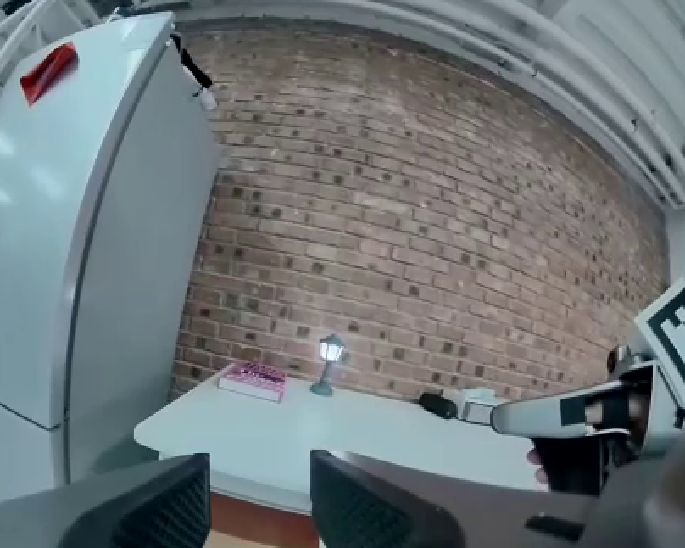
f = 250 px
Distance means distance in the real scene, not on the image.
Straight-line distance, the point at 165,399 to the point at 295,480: 68.3cm.
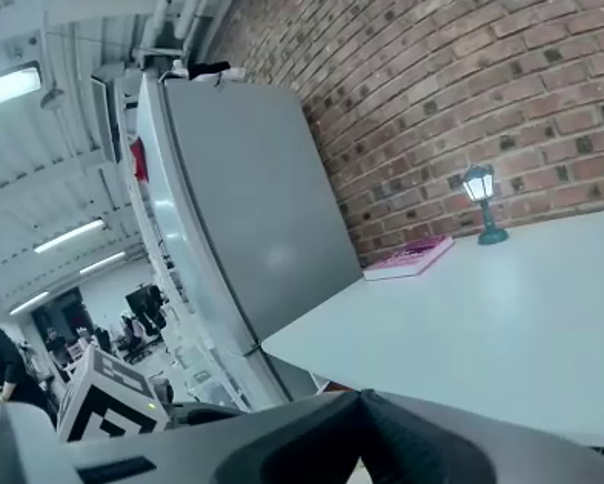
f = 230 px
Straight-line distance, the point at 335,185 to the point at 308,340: 73.1cm.
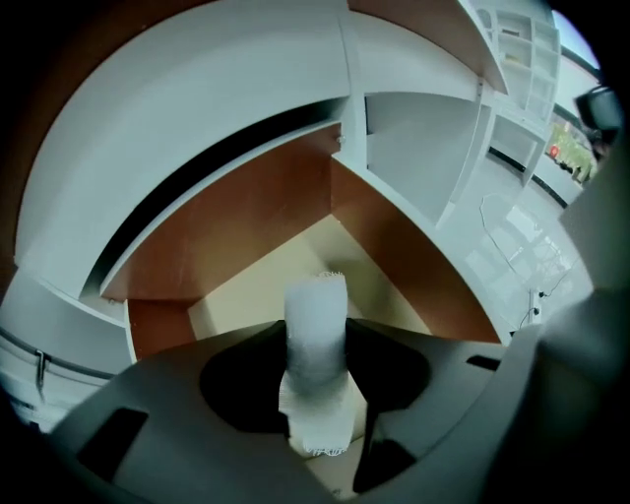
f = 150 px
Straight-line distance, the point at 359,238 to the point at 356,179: 8.8cm.
